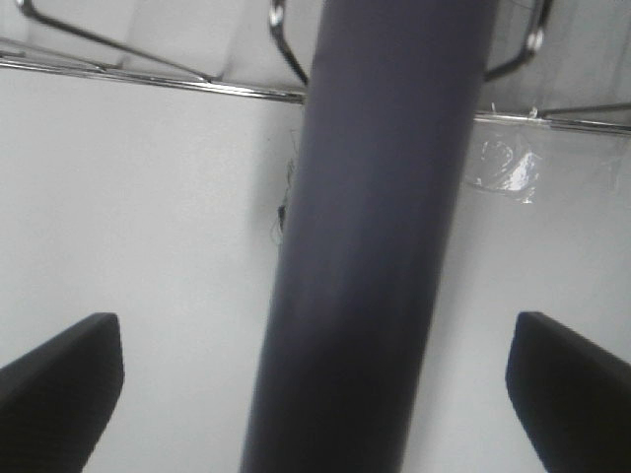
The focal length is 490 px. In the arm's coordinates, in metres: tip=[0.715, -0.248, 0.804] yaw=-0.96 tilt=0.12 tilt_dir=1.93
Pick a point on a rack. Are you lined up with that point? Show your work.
Rack: pixel (18, 54)
Going straight down, the gripper lands at: (334, 237)
Error right in the picture ≈ -0.120 m
Error up in the picture ≈ 0.064 m
Picture right, in the arm's axes = (cos(yaw), sin(yaw)) = (cos(-0.96), sin(-0.96)) = (0.574, -0.819)
Picture up, in the arm's axes = (-sin(yaw), cos(yaw)) = (0.819, 0.574)
Move = error right × picture right + error up × picture up = -0.120 × (0.574, -0.819) + 0.064 × (0.819, 0.574) = (-0.016, 0.135) m
Target = tip + move = (0.715, -0.248) + (-0.016, 0.135) = (0.699, -0.113) m
Distance to move = √((-0.016)² + 0.135²) = 0.136 m
Lined up (within 0.02 m)? 0.136 ≥ 0.02, so no
